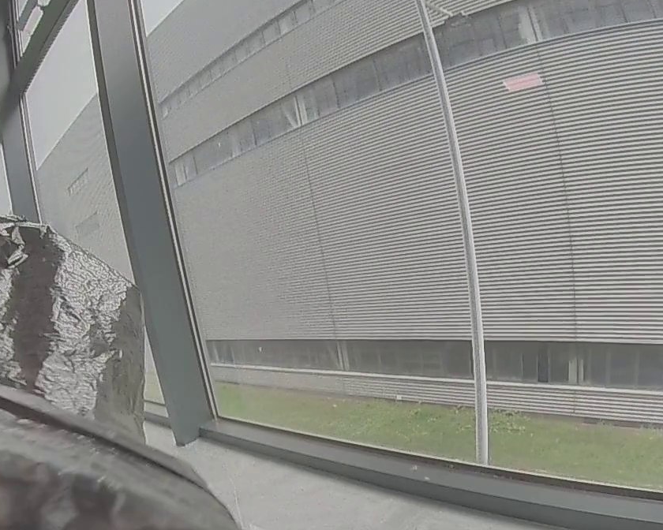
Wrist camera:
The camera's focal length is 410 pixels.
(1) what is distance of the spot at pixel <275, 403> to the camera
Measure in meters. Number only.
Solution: 1.190
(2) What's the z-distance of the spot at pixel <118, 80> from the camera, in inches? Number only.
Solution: 50.2
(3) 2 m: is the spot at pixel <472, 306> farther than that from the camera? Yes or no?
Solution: No.
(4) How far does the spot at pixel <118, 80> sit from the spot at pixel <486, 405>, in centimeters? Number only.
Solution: 150.1
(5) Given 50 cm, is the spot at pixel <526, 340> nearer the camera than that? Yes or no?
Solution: No.
